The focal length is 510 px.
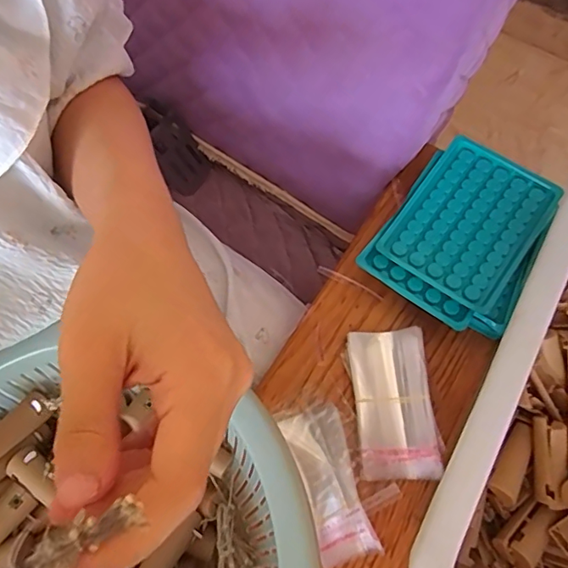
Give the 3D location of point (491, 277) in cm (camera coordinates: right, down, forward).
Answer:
(15.6, -0.5, 39.9)

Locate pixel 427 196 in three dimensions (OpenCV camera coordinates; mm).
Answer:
(116, -72, 422)

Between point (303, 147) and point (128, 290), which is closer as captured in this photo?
point (128, 290)

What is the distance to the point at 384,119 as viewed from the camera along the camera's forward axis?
0.399 m

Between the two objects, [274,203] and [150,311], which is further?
[274,203]

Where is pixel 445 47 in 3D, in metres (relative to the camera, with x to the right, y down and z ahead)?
(0.104, -0.153, 0.332)

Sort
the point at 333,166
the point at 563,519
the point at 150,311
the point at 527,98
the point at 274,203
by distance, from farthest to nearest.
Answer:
the point at 527,98, the point at 274,203, the point at 333,166, the point at 563,519, the point at 150,311

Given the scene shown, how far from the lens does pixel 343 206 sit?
1.646 ft

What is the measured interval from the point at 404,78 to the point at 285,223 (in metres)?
0.228

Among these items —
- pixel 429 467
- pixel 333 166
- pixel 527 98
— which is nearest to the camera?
pixel 429 467

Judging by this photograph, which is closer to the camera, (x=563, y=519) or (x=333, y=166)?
(x=563, y=519)

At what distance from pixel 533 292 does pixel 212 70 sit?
1.081 ft

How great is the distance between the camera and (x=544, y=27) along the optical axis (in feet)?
3.805

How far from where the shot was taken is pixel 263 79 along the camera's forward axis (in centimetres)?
43.9

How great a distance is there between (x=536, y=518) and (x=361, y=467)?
0.110 meters

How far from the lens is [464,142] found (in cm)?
43.3

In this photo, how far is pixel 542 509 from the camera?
1.072 ft

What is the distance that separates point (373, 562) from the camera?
363 mm

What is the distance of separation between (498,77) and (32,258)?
1154 mm

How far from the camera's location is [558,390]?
33.9cm

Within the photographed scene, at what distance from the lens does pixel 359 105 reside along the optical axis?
0.398m

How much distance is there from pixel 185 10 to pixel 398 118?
0.203m

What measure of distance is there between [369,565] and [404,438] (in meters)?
0.088
